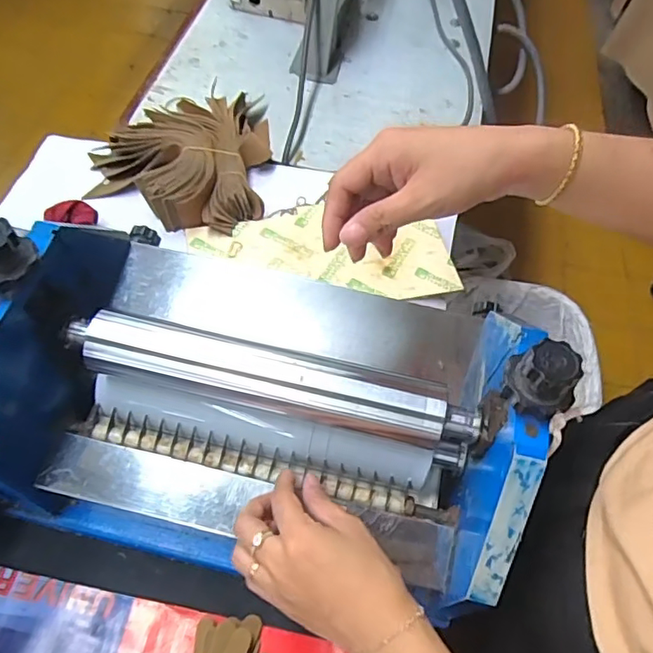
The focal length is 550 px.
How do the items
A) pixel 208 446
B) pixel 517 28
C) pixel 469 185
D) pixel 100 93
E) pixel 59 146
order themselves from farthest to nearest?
1. pixel 100 93
2. pixel 517 28
3. pixel 59 146
4. pixel 208 446
5. pixel 469 185

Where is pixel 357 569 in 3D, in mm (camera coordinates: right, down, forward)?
(19, 148, 336)

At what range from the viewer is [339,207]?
0.353 meters

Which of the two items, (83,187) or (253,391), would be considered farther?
(83,187)

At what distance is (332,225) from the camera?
0.358 metres

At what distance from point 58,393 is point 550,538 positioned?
1.291ft

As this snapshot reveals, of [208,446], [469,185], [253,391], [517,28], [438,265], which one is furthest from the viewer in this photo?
[517,28]

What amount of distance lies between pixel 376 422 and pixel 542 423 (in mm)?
112

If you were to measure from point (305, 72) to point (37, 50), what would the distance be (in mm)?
1741

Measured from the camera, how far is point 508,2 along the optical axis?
108.5 centimetres

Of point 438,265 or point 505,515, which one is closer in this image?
point 505,515

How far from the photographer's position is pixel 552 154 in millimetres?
326

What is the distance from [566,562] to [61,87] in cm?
225.4

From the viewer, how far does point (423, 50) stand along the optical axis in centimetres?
95.4

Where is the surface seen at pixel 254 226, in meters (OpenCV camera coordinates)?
(-0.090, -0.125, 0.686)

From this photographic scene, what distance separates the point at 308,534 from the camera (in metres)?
0.349

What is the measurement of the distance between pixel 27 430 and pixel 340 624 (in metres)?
0.282

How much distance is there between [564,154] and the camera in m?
0.325

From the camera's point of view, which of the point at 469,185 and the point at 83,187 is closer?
the point at 469,185

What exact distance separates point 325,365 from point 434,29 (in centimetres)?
82.2

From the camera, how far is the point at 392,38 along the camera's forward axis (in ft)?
3.157

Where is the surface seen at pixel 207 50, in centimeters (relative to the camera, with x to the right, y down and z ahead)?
(-19.2, -44.4, 88.6)

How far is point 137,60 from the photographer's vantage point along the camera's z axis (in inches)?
79.60
